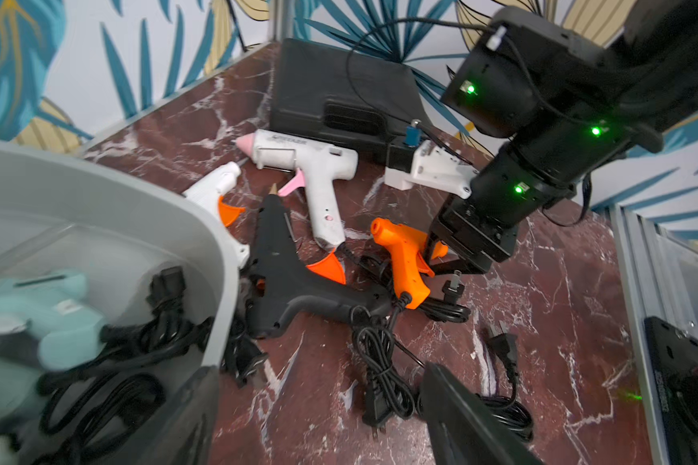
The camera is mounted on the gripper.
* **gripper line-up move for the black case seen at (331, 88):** right by 0.016 m, up by 0.074 m
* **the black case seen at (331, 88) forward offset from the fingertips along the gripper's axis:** 0.371 m
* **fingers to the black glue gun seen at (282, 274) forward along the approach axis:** 0.152 m
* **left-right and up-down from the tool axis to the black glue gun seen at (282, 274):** left by 0.037 m, down by 0.074 m
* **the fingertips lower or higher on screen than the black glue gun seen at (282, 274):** lower
